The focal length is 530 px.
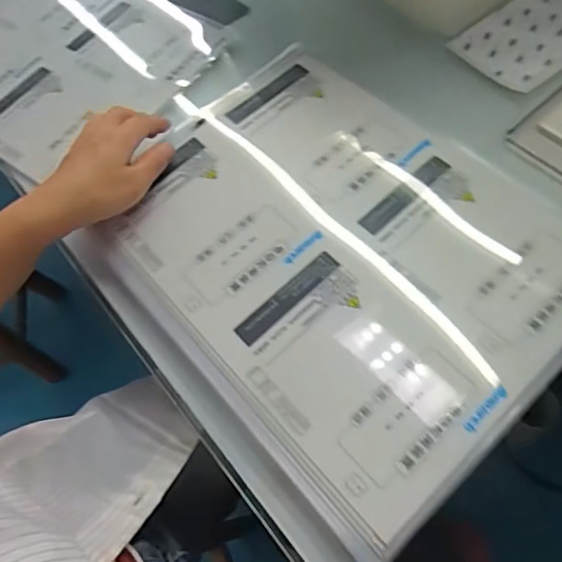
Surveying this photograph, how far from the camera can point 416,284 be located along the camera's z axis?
0.41m

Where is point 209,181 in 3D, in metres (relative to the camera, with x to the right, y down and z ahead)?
(-0.066, -0.092, 0.492)

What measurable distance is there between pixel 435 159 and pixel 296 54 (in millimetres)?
207

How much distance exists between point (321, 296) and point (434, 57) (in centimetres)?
33.5

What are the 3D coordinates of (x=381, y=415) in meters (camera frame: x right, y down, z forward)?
(0.069, 0.092, 0.368)

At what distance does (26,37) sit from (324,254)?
0.57 metres

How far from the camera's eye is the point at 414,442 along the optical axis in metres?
0.36

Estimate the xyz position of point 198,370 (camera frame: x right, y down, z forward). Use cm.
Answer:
(-6.3, 6.8, 41.7)

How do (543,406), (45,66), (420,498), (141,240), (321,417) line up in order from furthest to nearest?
(543,406) > (45,66) > (141,240) > (321,417) > (420,498)

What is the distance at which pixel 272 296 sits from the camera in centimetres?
42.3

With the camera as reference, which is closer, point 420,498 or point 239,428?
point 420,498

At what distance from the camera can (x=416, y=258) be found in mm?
420

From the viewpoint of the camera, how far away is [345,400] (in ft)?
1.24

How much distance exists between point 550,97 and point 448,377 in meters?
0.32

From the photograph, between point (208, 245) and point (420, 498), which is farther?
point (208, 245)

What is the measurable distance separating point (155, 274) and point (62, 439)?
149 mm

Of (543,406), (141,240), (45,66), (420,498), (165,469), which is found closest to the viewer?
(420,498)

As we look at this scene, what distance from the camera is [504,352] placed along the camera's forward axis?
0.38 metres

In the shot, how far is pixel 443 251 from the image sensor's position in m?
0.42

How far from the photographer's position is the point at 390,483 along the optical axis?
1.143ft

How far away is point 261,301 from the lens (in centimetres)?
42.4

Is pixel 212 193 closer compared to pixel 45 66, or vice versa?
pixel 212 193

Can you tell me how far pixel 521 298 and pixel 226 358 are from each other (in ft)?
0.74
